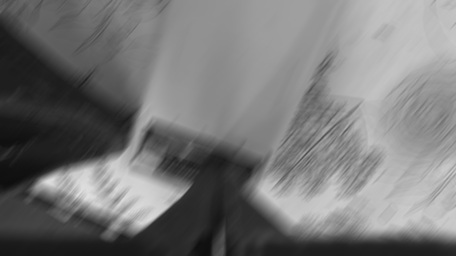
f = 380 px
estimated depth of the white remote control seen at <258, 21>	121 millimetres
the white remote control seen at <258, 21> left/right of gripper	right
